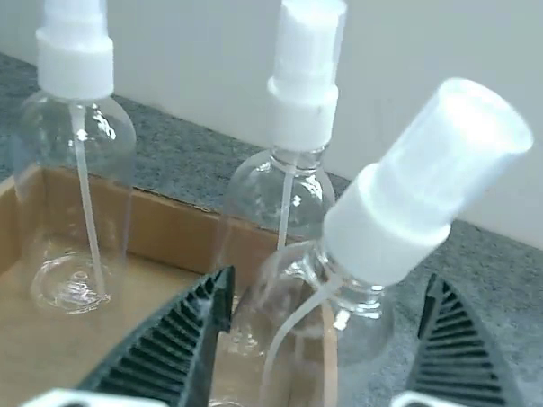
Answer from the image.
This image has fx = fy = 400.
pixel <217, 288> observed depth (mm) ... 110
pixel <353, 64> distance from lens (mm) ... 313
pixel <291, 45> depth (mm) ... 109
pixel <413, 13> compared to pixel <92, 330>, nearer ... pixel <92, 330>
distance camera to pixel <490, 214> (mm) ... 348
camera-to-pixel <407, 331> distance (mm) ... 230
